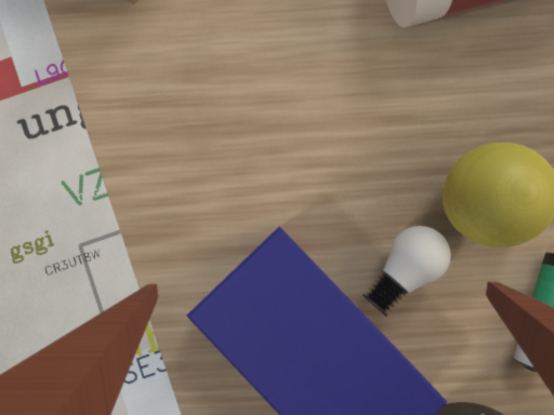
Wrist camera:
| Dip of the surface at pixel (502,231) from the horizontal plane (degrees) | 49 deg |
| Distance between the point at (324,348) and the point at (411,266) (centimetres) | 4.9 cm |
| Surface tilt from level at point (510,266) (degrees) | 0 deg |
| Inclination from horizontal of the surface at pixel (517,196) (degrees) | 9 deg |
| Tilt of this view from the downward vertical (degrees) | 2 deg |
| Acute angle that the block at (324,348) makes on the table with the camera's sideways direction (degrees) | 46 deg |
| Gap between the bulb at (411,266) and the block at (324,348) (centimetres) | 0.5 cm |
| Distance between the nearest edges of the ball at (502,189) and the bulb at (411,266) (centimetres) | 0.6 cm |
